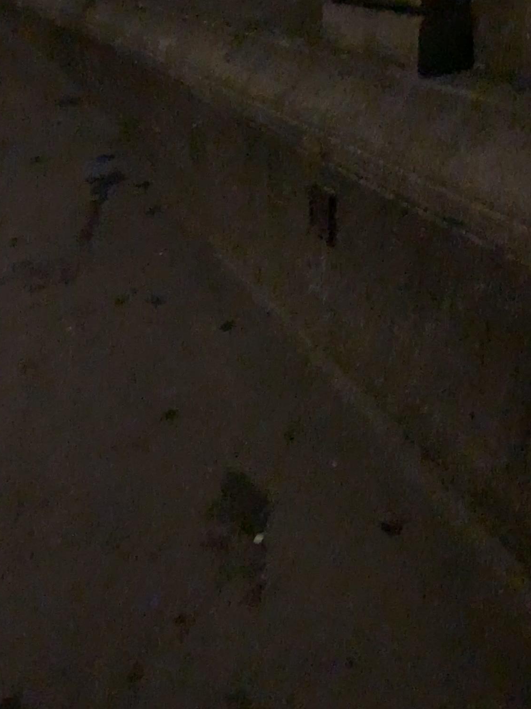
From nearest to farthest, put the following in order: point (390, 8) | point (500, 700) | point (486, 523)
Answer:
point (500, 700)
point (486, 523)
point (390, 8)

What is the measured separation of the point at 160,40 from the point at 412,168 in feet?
6.03

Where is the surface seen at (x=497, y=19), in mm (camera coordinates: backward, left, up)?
(-1445, -439, 632)

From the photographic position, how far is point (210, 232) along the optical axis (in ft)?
9.04

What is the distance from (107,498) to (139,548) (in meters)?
0.19

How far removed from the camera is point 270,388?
6.93 feet

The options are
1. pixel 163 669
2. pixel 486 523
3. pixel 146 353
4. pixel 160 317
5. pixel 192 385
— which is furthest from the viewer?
pixel 160 317

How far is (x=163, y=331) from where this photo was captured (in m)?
2.40

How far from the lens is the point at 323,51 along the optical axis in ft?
6.15

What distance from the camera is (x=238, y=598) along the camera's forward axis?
4.97ft

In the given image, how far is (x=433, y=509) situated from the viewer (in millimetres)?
1615

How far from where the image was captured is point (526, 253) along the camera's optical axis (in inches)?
46.9

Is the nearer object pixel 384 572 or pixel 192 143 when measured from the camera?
pixel 384 572

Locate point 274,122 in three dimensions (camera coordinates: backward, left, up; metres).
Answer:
(-1.99, -0.02, 0.61)

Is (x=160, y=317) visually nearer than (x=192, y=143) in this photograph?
Yes

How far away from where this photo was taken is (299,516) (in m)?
1.70

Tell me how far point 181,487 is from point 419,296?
0.72 meters

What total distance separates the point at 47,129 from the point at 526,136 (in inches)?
143

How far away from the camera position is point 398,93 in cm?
160

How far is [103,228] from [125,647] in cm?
203

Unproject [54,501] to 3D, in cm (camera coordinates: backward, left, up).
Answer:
(-178, 50, -35)

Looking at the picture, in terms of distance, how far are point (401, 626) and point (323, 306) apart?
35.3 inches

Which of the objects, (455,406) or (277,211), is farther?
(277,211)
